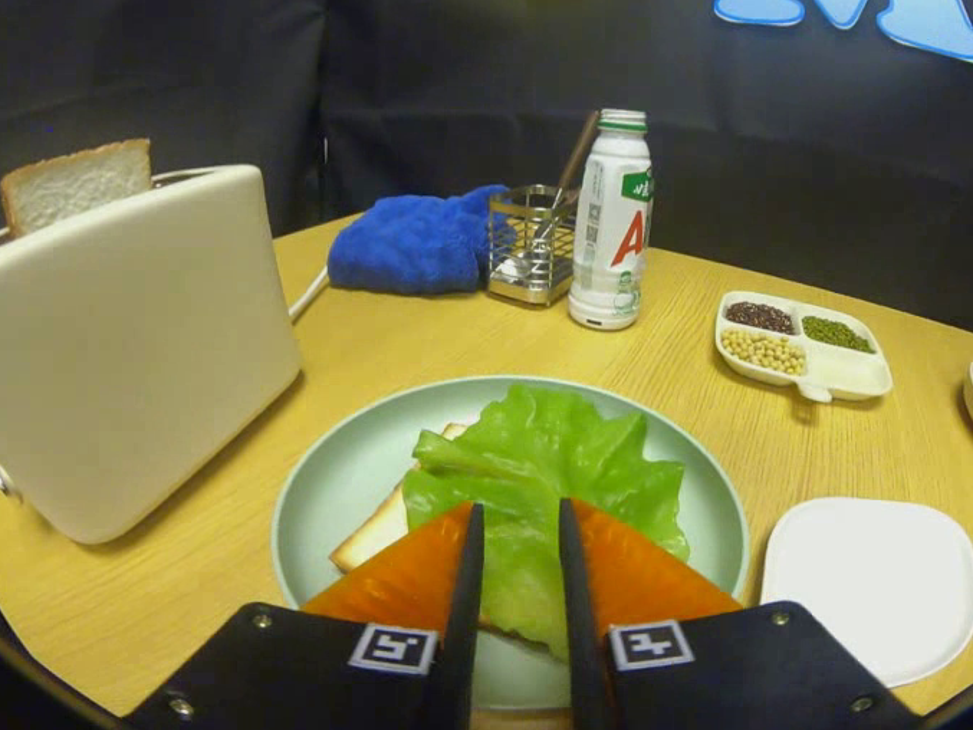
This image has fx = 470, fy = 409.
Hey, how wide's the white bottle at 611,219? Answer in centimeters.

5.8 cm

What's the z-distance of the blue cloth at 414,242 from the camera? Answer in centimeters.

46.2 cm

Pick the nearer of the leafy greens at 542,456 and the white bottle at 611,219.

the leafy greens

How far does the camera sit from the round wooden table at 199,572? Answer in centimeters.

15.8 cm

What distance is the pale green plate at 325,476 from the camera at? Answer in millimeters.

204 mm

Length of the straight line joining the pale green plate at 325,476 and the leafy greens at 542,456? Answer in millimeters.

107 mm

